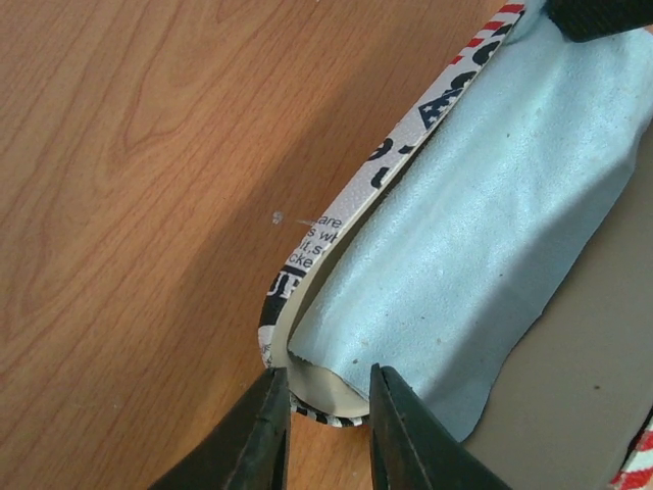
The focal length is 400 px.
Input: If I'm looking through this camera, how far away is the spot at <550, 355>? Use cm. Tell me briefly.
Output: The spot at <550, 355> appears at a camera distance of 11.6 cm.
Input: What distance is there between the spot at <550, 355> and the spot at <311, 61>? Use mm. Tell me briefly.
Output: The 3D distance between the spot at <550, 355> and the spot at <311, 61> comes to 137 mm.
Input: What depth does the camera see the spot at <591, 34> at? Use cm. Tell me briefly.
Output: Along the camera's viewing axis, the spot at <591, 34> is 11.5 cm out.
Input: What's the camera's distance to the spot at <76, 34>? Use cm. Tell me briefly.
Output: The spot at <76, 34> is at a depth of 16.1 cm.
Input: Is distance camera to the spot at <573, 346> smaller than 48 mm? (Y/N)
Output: N.
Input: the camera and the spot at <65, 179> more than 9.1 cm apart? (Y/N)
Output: Y.
